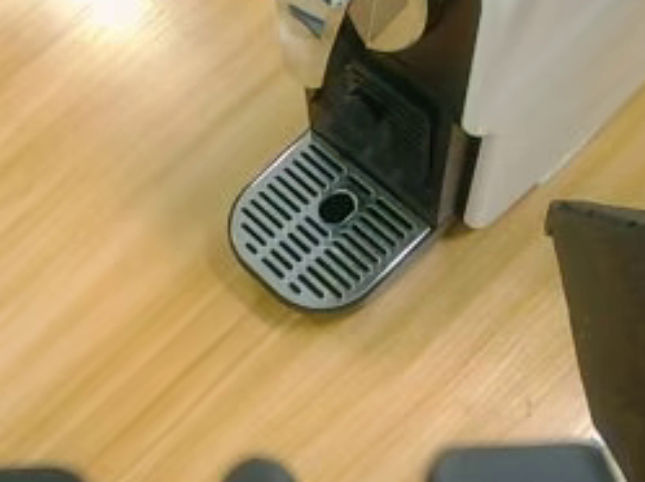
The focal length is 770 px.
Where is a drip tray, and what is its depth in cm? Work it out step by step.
Position in the image: (317, 226)
Edge pixels: (264, 174), (376, 285)
Span in the image = √((376 − 264)² + (285 − 174)²) = 158 px
True span ≈ 8.1 cm
Distance = focal length × true span ÷ span in the image = 770 × 8.1 ÷ 158 = 39.5 cm
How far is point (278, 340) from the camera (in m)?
0.38
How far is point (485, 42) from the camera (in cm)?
23.8
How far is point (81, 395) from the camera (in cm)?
38.6
